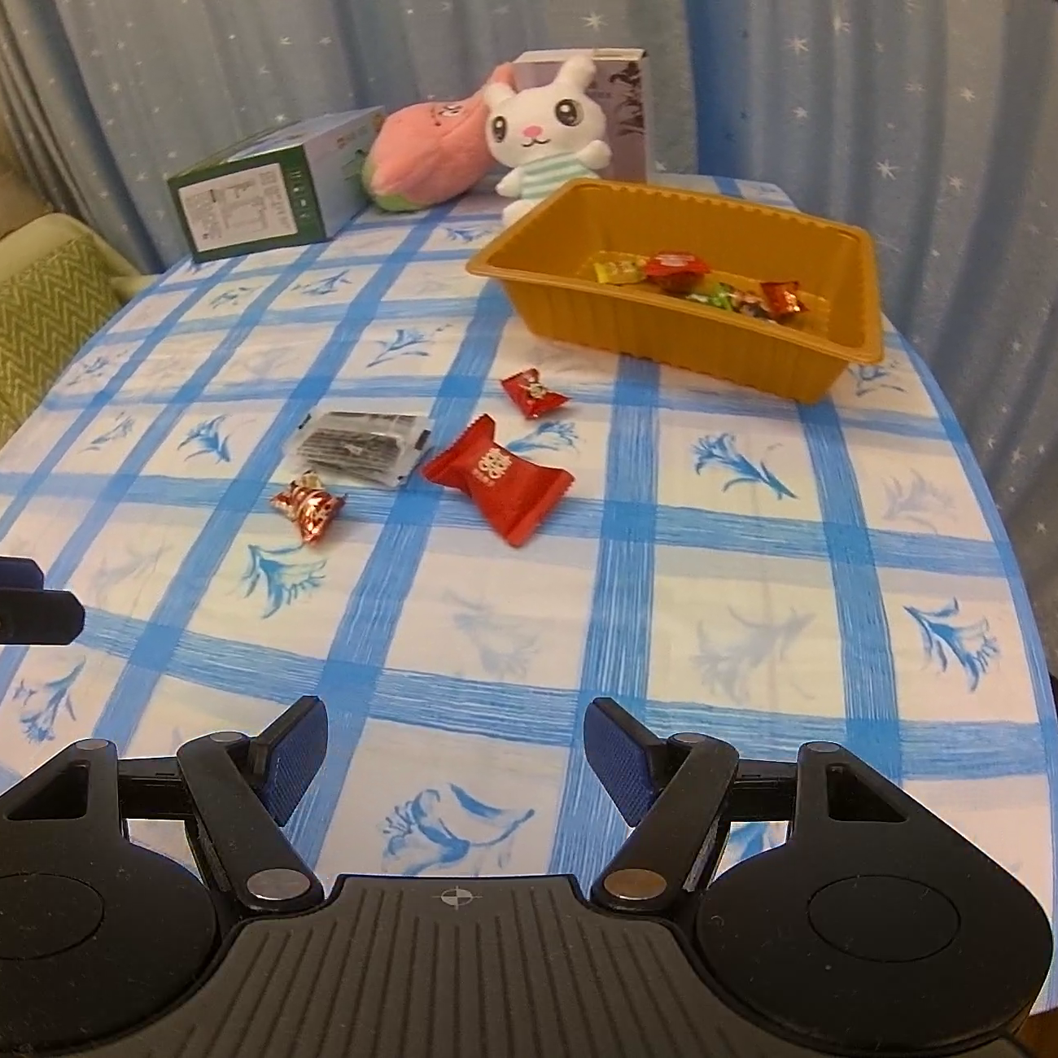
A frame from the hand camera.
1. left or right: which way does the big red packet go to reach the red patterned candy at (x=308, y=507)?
left
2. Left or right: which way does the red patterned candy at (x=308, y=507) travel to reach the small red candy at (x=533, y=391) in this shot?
right
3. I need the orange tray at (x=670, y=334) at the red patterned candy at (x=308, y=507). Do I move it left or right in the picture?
left
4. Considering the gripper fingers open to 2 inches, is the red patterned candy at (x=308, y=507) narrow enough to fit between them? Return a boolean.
true
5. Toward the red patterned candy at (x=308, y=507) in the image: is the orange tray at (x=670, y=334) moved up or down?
down
